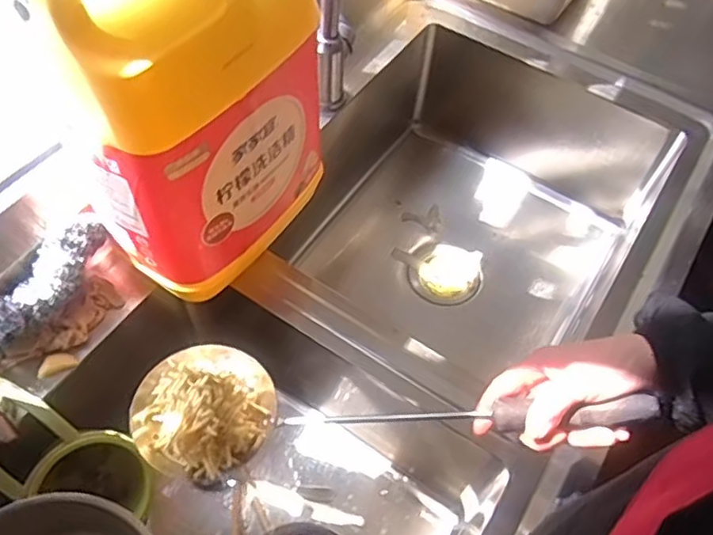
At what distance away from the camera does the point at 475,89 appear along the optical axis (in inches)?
40.44

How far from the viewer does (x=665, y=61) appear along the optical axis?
36.69 inches

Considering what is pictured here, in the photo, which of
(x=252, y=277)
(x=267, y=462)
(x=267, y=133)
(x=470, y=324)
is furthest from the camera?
(x=470, y=324)

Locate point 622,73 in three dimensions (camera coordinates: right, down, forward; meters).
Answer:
(0.368, -0.268, 0.867)

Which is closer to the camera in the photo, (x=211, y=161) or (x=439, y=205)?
(x=211, y=161)

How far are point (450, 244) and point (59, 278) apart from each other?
57.8 centimetres

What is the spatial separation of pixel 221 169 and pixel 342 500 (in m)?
0.446

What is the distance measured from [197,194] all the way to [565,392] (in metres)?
0.332

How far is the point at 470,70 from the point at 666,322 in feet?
2.200

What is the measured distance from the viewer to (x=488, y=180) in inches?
40.51

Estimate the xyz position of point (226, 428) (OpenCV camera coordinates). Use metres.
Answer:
(-0.109, 0.136, 0.526)

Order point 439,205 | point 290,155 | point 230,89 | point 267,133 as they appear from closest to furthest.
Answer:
point 230,89, point 267,133, point 290,155, point 439,205

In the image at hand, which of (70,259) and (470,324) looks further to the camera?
(470,324)

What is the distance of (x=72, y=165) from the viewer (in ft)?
2.428

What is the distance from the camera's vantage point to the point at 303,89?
593mm

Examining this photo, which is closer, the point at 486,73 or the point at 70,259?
the point at 70,259

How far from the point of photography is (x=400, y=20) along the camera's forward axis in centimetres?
102.0

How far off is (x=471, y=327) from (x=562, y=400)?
18.82 inches

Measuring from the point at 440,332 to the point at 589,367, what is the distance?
486mm

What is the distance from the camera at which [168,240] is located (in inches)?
21.67

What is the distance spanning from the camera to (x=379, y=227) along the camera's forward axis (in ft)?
3.227

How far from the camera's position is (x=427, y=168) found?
3.429 feet

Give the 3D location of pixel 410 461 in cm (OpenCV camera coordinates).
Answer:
(6.8, 24.4, 78.3)
